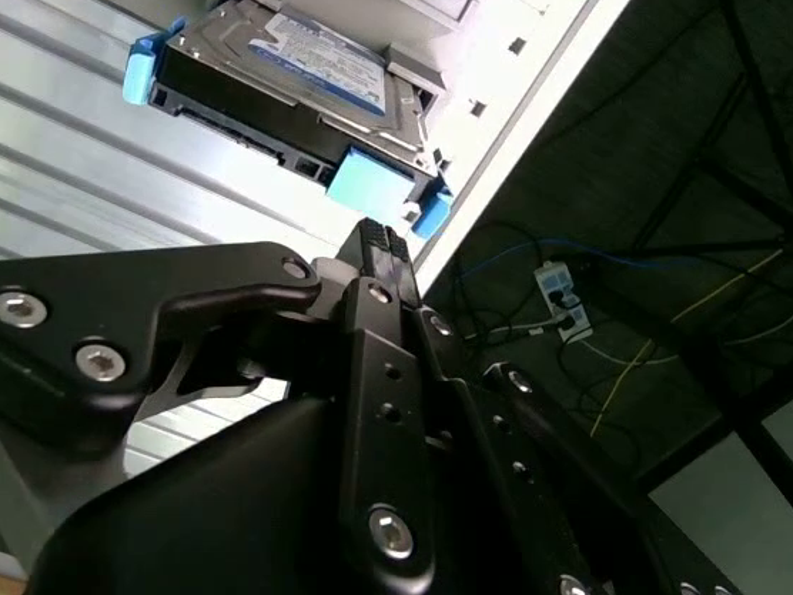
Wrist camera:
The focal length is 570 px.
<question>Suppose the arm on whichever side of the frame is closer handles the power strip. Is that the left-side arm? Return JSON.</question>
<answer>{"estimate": "no"}</answer>
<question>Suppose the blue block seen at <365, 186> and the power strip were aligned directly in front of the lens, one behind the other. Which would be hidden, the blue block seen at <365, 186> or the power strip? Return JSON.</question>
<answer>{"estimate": "the power strip"}</answer>
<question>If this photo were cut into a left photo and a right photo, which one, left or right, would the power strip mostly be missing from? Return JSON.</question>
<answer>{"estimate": "left"}</answer>
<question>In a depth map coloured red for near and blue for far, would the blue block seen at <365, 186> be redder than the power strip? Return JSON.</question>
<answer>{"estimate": "yes"}</answer>
